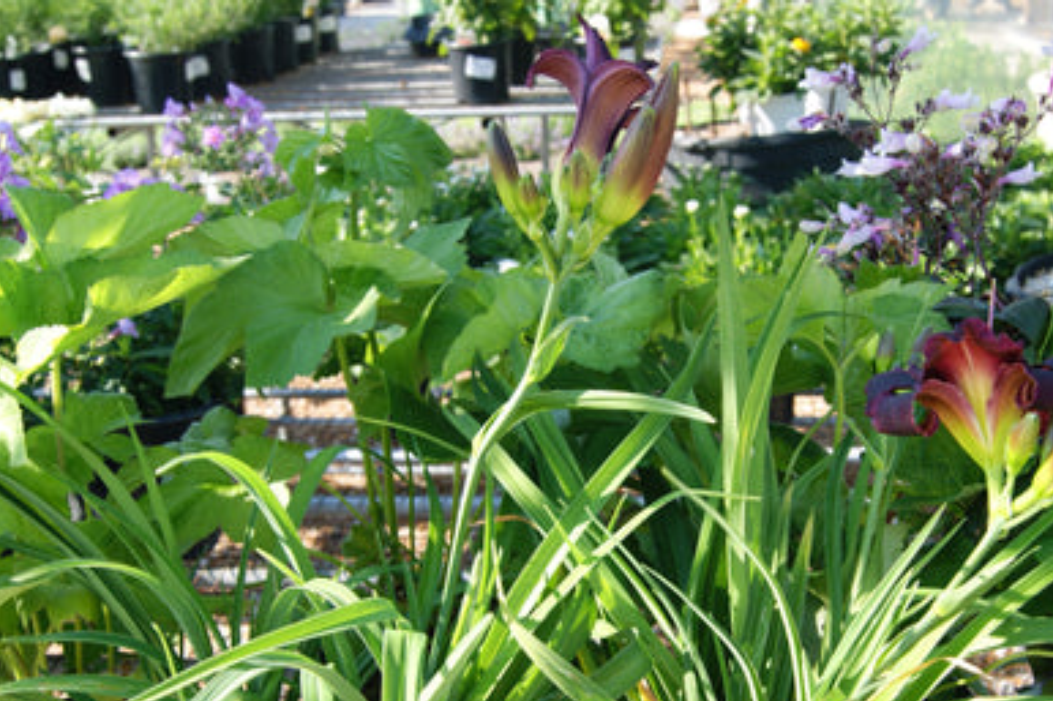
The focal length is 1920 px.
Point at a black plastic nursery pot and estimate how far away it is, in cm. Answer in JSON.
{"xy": [776, 156], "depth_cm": 339.6}
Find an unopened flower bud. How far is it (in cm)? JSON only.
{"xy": [639, 156], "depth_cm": 93.0}
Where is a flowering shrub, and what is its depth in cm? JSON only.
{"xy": [923, 170], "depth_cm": 125.5}
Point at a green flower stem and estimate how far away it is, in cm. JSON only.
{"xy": [497, 432], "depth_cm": 94.6}
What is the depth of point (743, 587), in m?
1.014
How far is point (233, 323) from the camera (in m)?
1.128
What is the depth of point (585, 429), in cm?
119.9
